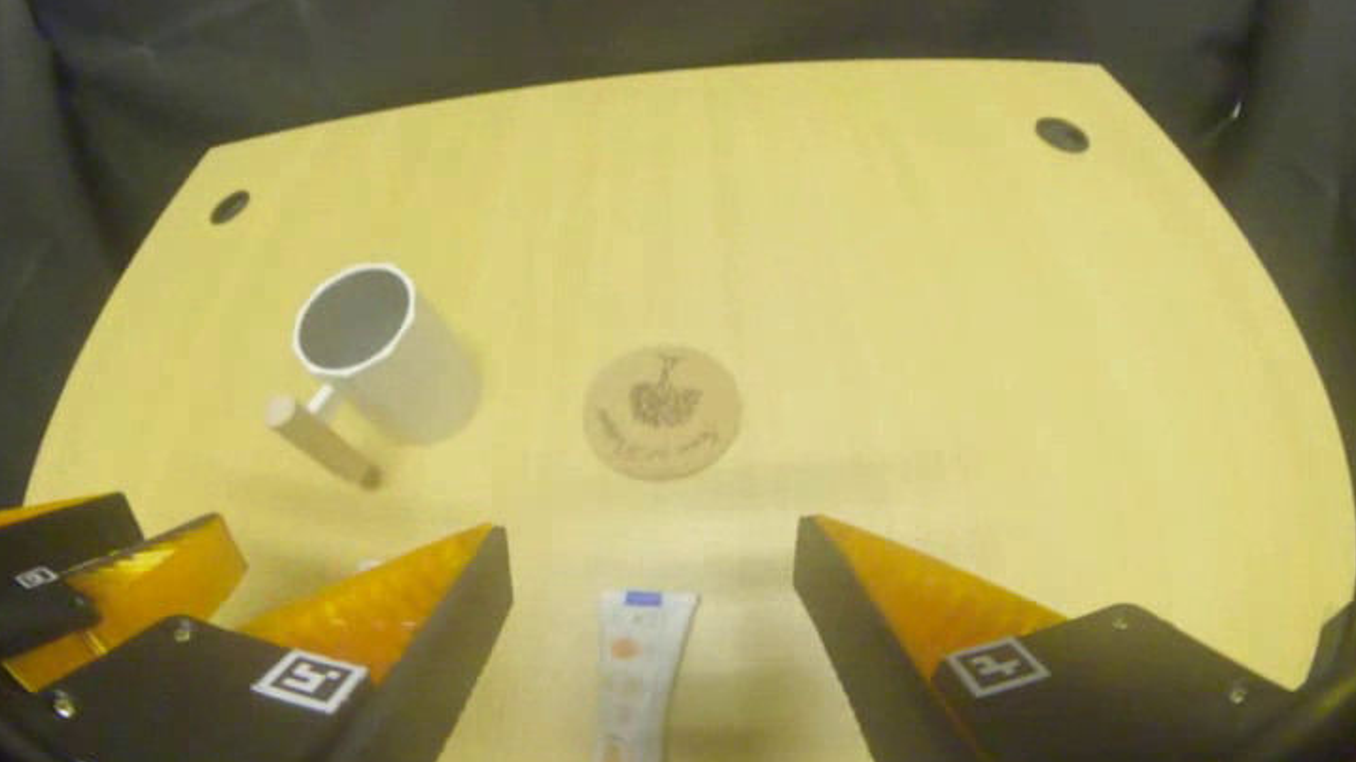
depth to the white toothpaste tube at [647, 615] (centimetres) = 28.1
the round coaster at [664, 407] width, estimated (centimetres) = 8.9
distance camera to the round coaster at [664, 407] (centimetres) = 35.8
